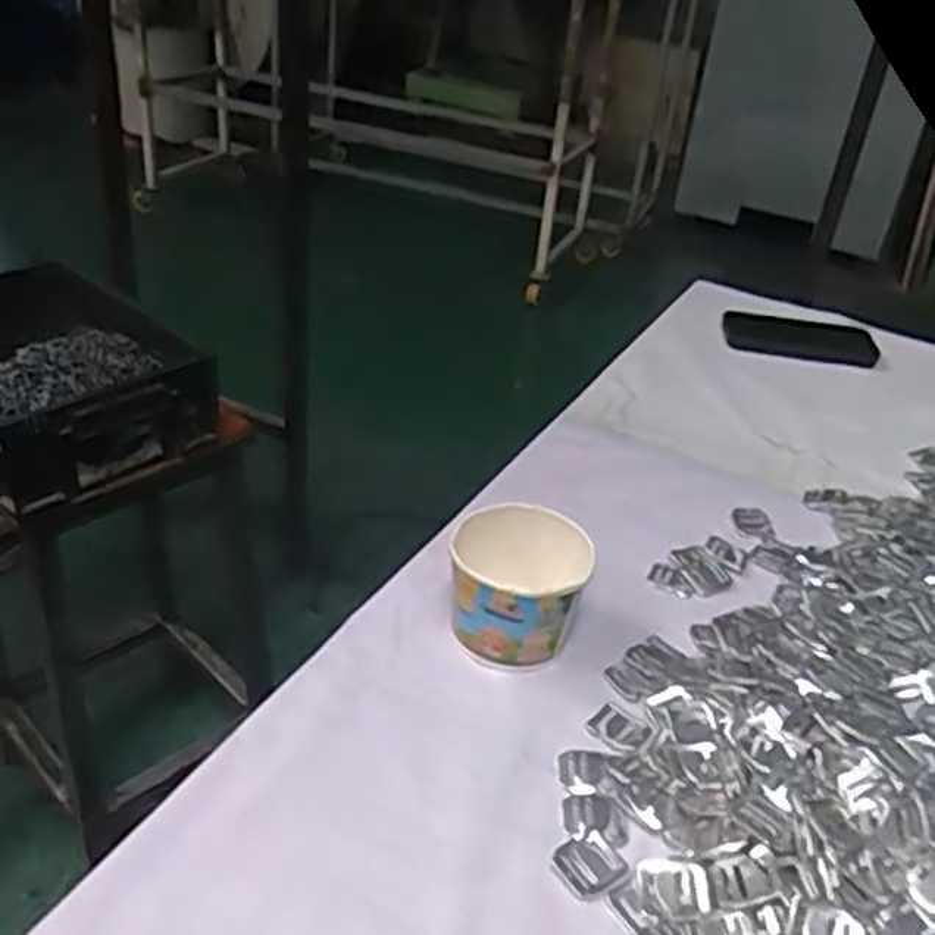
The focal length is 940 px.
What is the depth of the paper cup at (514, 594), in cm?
62.4
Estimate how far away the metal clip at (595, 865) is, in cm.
50.0
